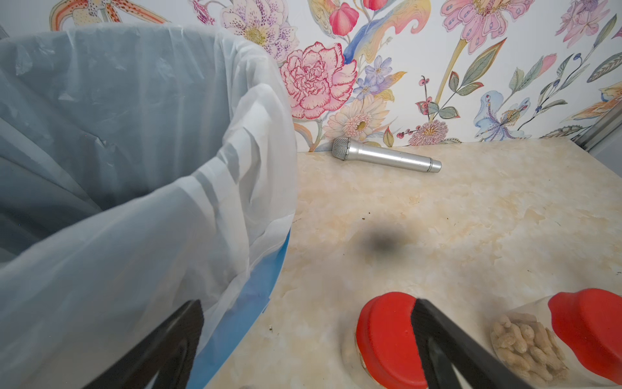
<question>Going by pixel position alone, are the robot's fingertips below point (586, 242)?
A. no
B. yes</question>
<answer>B. yes</answer>
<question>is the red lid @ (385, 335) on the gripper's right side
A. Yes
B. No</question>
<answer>A. Yes</answer>
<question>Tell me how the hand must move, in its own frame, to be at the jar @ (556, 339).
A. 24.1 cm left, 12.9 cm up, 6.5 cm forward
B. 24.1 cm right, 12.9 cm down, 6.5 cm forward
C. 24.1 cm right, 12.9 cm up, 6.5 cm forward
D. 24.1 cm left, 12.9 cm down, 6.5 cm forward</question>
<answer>B. 24.1 cm right, 12.9 cm down, 6.5 cm forward</answer>
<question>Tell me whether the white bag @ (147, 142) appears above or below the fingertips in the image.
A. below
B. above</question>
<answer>B. above</answer>
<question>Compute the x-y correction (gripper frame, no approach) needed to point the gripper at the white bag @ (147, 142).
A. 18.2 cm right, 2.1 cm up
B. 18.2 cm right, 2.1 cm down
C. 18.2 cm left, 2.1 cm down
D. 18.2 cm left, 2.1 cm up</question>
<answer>D. 18.2 cm left, 2.1 cm up</answer>
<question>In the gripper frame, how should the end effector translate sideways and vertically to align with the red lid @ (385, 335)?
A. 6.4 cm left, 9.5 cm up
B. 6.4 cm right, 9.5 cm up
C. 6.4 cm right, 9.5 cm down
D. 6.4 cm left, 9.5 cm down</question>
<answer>C. 6.4 cm right, 9.5 cm down</answer>
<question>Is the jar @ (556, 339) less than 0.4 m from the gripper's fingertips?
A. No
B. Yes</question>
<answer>B. Yes</answer>
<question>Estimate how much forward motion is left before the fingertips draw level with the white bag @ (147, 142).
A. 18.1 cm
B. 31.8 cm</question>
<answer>A. 18.1 cm</answer>
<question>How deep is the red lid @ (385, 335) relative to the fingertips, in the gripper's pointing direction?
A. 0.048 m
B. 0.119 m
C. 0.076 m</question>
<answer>A. 0.048 m</answer>
